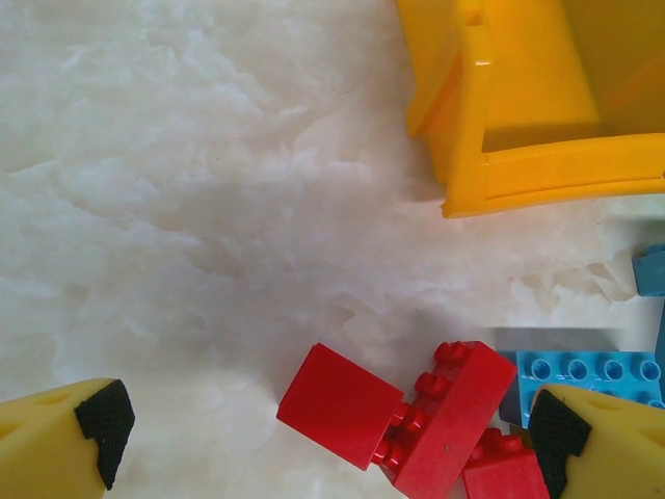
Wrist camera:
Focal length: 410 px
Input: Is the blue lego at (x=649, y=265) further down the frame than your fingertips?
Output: Nope.
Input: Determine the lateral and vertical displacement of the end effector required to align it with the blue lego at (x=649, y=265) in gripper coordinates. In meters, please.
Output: Go 0.157 meters right and 0.020 meters down.
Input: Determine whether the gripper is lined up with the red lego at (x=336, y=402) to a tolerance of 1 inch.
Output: Nope.
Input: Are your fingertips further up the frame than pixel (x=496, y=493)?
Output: Yep.
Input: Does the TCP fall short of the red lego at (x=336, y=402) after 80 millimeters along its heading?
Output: Nope.
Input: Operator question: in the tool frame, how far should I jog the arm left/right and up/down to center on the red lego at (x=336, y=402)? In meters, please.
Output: It's 0.003 meters right and 0.045 meters down.
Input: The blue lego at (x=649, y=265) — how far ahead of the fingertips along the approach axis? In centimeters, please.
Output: About 10.7 centimeters along the axis.
